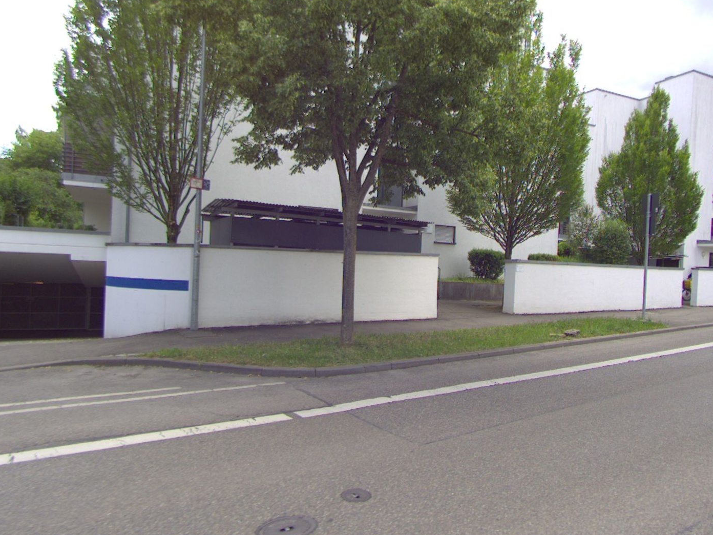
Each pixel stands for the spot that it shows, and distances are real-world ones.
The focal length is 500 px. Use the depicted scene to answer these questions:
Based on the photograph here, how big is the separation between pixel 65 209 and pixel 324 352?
3408cm

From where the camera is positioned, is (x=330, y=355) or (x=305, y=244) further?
(x=305, y=244)

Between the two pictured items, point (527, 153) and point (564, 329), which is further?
point (564, 329)

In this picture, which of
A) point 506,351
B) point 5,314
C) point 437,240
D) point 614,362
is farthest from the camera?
point 5,314

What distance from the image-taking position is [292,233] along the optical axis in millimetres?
11703

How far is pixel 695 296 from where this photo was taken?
23.1 meters

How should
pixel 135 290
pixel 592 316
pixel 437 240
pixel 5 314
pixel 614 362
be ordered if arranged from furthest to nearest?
pixel 5 314
pixel 437 240
pixel 592 316
pixel 135 290
pixel 614 362

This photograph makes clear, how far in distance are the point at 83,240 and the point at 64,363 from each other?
761cm

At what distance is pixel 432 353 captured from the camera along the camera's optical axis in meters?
8.37

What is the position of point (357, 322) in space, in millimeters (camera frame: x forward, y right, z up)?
(11761, 25, -1231)

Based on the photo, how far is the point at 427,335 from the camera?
32.4ft

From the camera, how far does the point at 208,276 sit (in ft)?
33.8

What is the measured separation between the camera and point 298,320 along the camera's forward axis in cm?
1142

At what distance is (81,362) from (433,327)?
22.9 feet

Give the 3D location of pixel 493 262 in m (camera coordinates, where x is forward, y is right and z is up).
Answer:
(20.25, 5.46, 0.21)

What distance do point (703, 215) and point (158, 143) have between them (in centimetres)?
3293

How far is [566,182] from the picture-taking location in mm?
15332

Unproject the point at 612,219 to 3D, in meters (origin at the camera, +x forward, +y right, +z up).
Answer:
(23.62, 11.89, 2.16)

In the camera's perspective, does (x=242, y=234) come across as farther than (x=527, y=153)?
Yes

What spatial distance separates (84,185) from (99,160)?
7.03 m

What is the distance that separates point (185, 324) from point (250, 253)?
1959 millimetres

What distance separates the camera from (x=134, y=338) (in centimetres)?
882

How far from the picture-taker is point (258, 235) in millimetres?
11194
